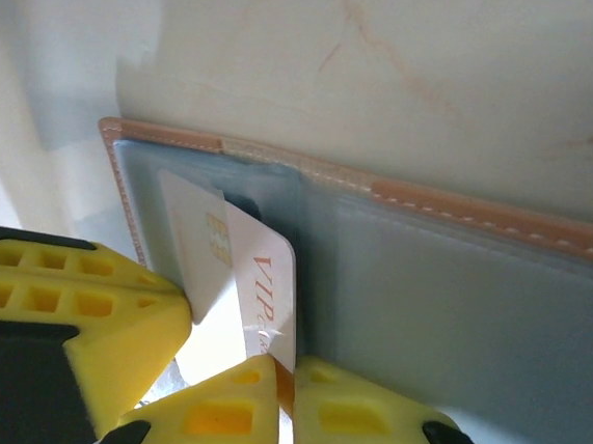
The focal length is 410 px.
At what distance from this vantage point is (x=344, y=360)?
95 mm

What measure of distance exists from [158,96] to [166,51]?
0.57 inches

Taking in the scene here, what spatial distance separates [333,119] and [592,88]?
0.125 ft

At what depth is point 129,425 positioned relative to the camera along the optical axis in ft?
0.20

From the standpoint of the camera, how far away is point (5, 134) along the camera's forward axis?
9.42 inches

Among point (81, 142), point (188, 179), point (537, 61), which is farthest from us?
point (81, 142)

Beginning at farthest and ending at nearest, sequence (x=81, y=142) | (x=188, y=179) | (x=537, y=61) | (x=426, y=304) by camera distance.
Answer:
(x=81, y=142)
(x=188, y=179)
(x=426, y=304)
(x=537, y=61)

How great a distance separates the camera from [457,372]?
7.4 cm

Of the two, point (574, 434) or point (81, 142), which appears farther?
point (81, 142)

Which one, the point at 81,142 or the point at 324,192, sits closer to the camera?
the point at 324,192

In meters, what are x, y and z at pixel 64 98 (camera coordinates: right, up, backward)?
(-0.090, 0.048, -0.155)

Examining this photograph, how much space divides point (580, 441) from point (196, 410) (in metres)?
0.06

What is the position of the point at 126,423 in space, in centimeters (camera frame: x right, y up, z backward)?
(-2.6, -3.1, -6.1)

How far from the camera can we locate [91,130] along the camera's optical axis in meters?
0.15

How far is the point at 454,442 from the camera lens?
5.8cm

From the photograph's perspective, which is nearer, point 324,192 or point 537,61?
point 537,61

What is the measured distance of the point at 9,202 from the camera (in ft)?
1.04

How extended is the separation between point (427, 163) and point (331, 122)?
19mm

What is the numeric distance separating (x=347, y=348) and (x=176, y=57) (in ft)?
0.26

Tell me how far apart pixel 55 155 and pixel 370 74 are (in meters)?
0.18

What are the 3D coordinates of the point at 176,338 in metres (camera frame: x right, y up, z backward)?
(-0.037, -0.035, -0.122)

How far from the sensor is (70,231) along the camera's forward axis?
0.23 m

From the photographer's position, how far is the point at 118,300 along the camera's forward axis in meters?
0.11
